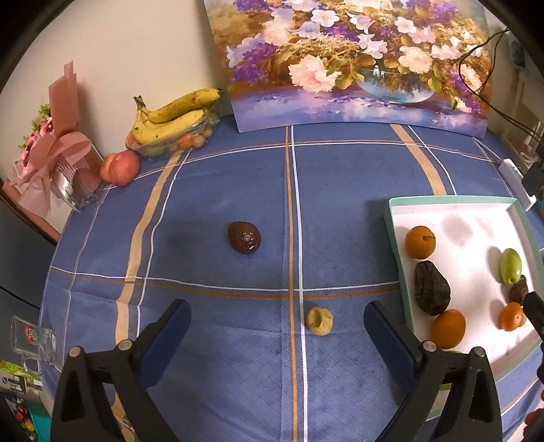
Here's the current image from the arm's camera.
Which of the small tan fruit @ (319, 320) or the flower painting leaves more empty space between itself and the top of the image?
the small tan fruit
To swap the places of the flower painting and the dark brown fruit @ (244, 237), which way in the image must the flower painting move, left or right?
left
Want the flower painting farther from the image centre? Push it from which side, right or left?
left
